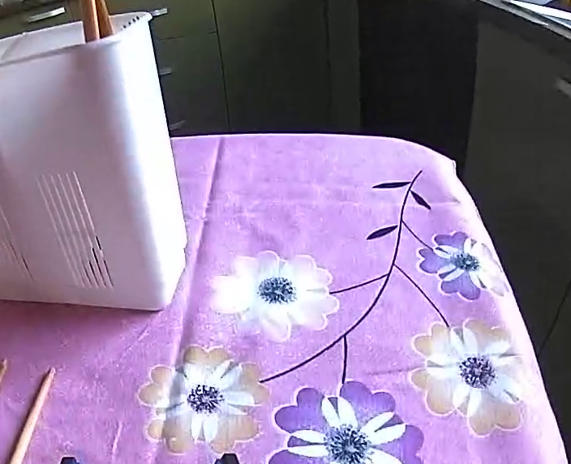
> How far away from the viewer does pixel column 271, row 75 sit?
~1.81 metres
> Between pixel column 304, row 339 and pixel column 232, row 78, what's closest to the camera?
pixel column 304, row 339
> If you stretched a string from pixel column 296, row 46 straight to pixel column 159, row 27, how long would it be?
~0.49 metres
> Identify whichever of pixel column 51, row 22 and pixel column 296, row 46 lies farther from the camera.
pixel column 296, row 46
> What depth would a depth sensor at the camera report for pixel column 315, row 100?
~1.91 metres
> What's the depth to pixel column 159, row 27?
~1.60 metres
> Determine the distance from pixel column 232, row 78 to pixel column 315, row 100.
~0.33 metres
